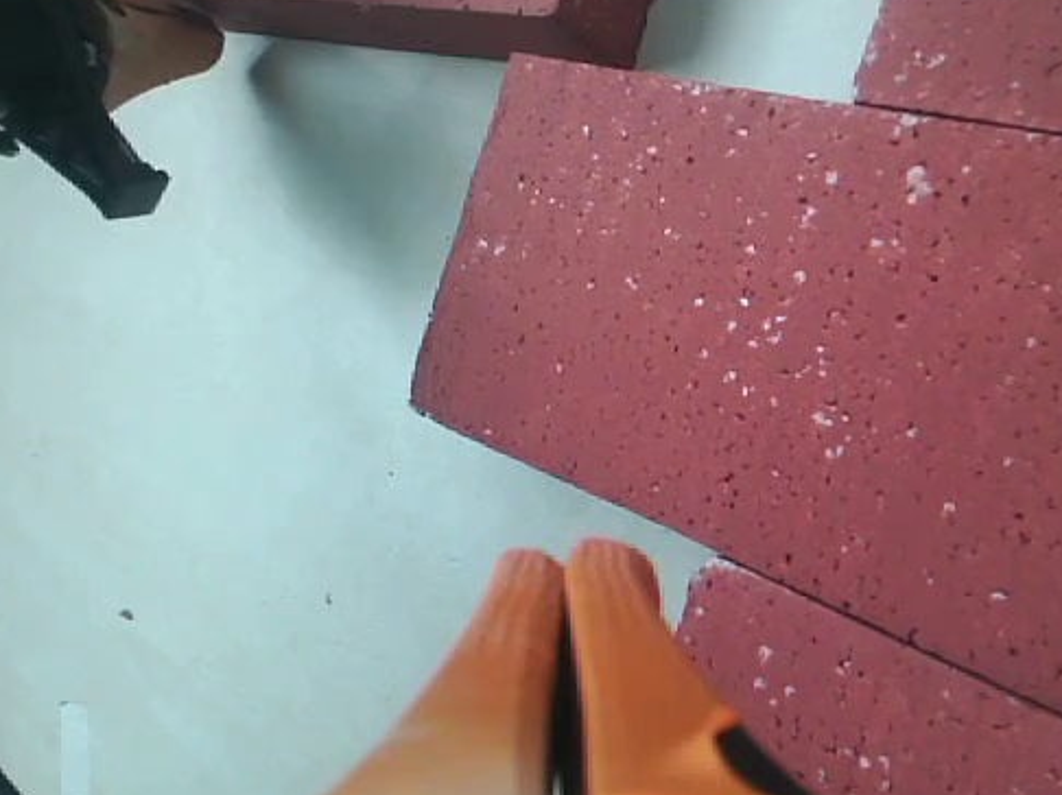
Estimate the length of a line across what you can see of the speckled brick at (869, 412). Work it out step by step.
Real span ≈ 11.6 cm
Endpoints: (835, 604), (921, 121)
Span in the image = sqrt((921 - 835)^2 + (604 - 121)^2) = 491 px
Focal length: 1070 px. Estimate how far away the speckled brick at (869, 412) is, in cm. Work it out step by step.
Distance = focal length * real span / span in the image = 1070 * 11.6 / 491 = 25.3 cm
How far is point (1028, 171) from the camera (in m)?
0.243
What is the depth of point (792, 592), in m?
0.258
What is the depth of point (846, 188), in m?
0.266
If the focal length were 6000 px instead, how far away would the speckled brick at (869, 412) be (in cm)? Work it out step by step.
Distance = focal length * real span / span in the image = 6000 * 11.6 / 491 = 141.8 cm
